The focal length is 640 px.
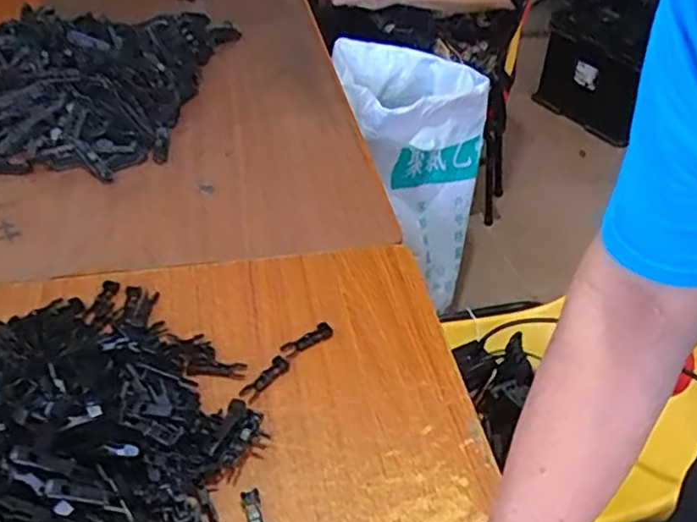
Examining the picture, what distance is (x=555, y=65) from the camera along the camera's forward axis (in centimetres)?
224.2

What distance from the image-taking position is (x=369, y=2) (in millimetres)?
1195

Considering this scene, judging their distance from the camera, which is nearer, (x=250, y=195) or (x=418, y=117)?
(x=250, y=195)

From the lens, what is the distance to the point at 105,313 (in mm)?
650

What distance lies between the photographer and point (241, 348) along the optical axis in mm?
622

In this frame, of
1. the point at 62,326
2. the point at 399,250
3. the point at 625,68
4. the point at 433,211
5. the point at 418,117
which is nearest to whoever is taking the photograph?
the point at 62,326

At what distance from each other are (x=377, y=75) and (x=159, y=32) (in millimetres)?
415

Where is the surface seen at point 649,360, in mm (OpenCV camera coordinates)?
(175, 58, 367)

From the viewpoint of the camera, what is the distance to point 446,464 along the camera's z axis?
541 millimetres

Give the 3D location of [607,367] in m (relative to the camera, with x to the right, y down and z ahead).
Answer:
(0.150, 0.062, 0.365)

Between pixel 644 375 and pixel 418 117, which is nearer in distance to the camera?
pixel 644 375

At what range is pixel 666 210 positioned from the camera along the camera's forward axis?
302 millimetres

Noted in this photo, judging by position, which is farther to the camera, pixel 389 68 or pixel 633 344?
pixel 389 68

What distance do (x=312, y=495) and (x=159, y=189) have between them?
44.2cm

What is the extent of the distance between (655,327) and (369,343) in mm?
321

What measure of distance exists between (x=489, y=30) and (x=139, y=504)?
1168 millimetres

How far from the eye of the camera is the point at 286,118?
38.49 inches

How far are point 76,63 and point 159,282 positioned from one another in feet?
1.30

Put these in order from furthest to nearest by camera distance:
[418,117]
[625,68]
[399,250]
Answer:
1. [625,68]
2. [418,117]
3. [399,250]

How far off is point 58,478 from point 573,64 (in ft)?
7.12

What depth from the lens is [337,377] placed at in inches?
24.04

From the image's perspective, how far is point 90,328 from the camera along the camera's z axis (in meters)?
0.63

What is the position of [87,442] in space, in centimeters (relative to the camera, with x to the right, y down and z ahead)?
(-19.2, 13.4, 48.1)
